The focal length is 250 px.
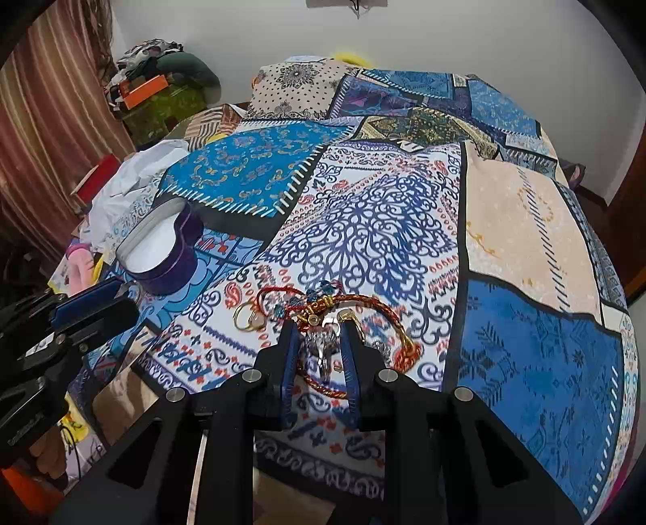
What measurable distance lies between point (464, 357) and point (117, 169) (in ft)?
4.492

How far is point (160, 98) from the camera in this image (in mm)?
1010

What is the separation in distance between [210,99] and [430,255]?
6.281 ft

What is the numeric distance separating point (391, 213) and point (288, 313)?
94 millimetres

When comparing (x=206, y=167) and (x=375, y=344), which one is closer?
(x=375, y=344)

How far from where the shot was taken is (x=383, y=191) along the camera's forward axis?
175 millimetres

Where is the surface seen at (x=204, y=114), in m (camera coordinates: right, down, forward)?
(-0.494, -0.685, 0.885)

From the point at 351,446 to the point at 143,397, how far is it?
0.392 ft

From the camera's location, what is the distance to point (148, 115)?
106.0 cm

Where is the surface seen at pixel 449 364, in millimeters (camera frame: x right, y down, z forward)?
(66, 48, 103)

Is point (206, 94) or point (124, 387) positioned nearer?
point (124, 387)

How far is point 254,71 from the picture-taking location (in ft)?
3.837

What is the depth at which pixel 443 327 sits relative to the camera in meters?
0.117

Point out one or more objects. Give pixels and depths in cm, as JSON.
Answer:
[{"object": "silver trinket", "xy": [323, 343], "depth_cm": 12.3}, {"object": "patchwork bed", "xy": [525, 226], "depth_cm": 17.2}]

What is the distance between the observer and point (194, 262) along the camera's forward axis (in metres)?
0.212

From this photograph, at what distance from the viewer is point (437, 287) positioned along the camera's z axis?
0.130 meters

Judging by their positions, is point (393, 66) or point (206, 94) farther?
point (206, 94)

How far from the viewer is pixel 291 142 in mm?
317
